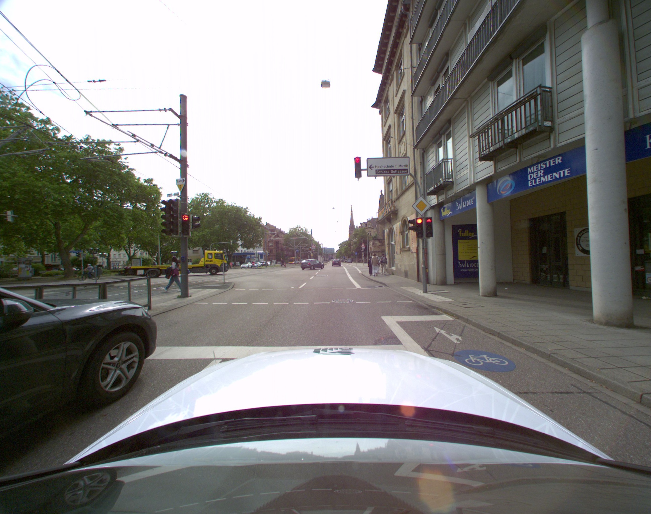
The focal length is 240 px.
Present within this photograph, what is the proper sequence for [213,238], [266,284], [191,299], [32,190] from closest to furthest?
[191,299] → [266,284] → [32,190] → [213,238]

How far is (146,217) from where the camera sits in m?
36.0

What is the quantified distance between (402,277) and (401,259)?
1.50 m

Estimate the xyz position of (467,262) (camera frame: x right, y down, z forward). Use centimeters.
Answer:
(692, 36, 1224)

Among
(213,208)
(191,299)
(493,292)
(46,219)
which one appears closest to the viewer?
(493,292)

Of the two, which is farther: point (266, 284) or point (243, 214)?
point (243, 214)

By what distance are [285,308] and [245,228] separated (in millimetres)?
68206

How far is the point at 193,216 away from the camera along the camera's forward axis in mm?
9659

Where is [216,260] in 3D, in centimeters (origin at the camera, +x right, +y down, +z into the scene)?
(-1238, 49, 2653)

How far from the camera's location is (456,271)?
40.1 ft

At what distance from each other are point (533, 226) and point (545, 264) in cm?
177

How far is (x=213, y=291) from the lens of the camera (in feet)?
37.0

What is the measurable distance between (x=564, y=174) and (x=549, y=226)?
818cm

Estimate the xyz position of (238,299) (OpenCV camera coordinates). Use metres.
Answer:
(-3.33, 1.60, 8.91)

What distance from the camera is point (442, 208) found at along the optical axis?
11.7 meters

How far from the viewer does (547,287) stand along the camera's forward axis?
9451 mm

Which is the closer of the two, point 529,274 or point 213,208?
point 529,274

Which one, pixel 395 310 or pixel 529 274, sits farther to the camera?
pixel 529 274

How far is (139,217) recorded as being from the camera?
3434 centimetres

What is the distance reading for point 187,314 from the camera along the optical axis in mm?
6673

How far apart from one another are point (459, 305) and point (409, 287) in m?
5.02

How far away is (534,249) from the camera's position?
36.4 feet

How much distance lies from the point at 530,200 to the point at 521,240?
1.84 m
